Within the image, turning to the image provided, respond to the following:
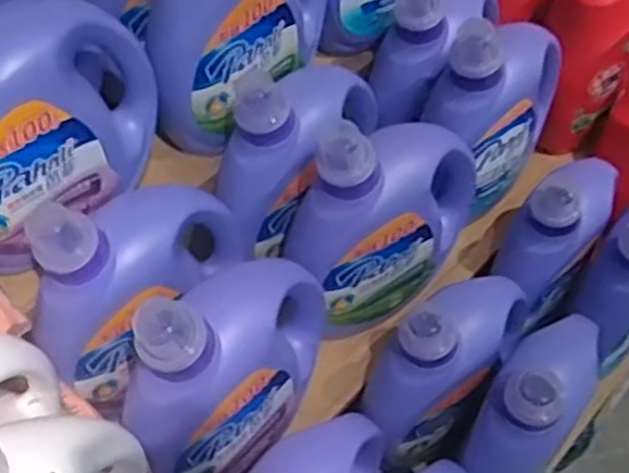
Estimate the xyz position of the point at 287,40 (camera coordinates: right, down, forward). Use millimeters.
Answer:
(-30, -215, 934)

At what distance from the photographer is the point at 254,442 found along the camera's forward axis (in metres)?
0.818

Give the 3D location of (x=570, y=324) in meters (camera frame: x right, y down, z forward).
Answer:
(0.285, 0.098, 0.937)

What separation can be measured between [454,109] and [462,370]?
30.2 centimetres

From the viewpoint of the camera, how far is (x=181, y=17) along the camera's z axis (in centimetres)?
84.2

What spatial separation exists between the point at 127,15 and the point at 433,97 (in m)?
0.361

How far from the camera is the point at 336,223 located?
843 mm

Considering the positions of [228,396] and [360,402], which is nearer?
[228,396]

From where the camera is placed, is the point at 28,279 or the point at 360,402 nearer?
the point at 28,279

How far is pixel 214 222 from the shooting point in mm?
887

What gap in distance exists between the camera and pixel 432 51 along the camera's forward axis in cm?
101.0

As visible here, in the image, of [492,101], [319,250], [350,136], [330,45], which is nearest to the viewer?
[350,136]

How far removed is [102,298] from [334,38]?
1.601ft

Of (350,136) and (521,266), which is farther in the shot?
(521,266)

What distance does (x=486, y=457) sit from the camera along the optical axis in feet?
2.758

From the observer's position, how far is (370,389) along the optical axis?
0.910 metres

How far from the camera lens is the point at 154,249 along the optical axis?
767 millimetres

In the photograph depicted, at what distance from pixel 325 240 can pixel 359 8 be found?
344mm

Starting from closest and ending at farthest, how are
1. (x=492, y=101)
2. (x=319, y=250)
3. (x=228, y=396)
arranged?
(x=228, y=396) < (x=319, y=250) < (x=492, y=101)

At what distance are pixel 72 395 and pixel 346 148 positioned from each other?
1.156 feet

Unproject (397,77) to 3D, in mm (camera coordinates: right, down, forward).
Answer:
(101, -194, 1039)

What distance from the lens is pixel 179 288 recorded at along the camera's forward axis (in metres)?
0.793

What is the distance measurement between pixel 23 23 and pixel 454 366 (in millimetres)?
546
